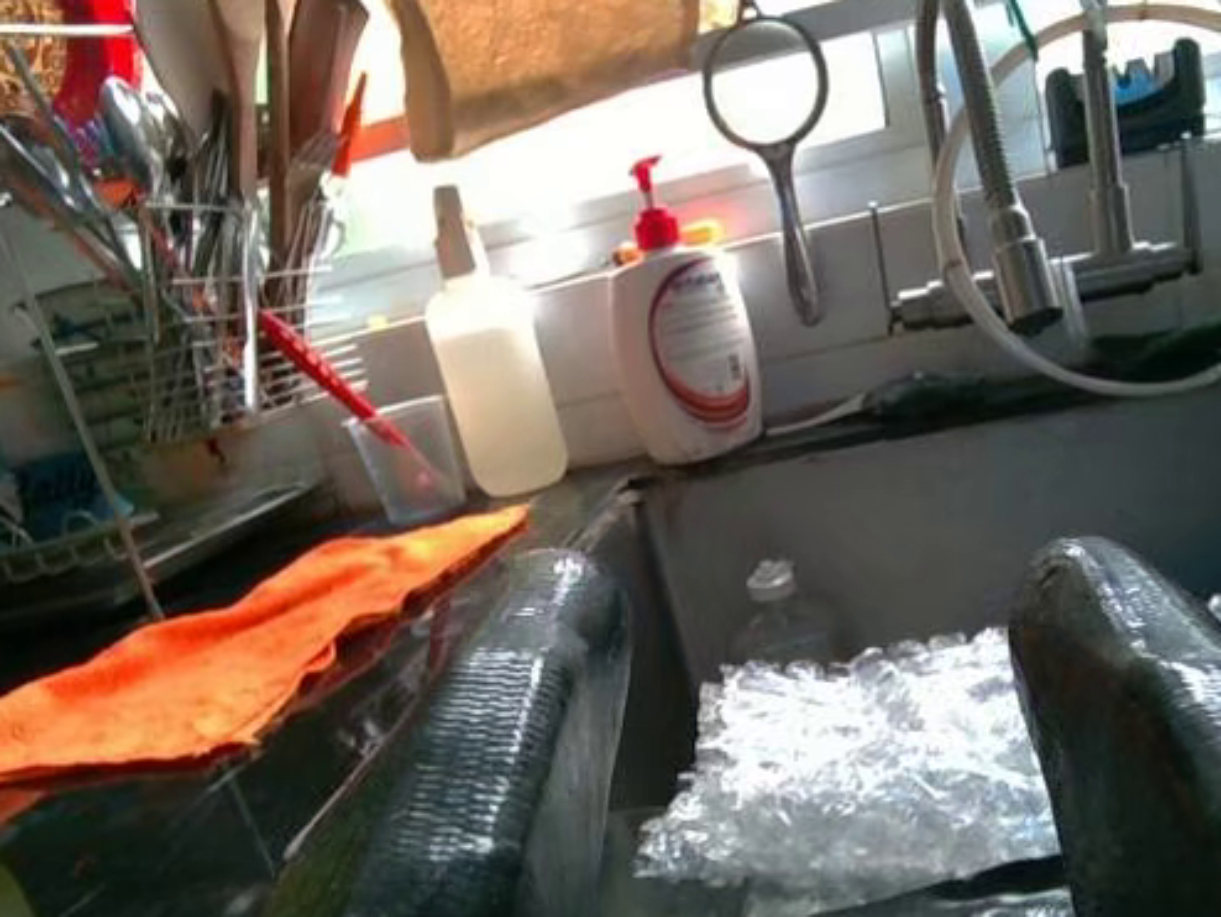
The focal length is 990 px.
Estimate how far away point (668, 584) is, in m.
0.659
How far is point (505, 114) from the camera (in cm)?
64.8
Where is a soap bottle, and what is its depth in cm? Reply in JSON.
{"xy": [480, 315], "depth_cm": 65.1}
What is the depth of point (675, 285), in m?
0.620
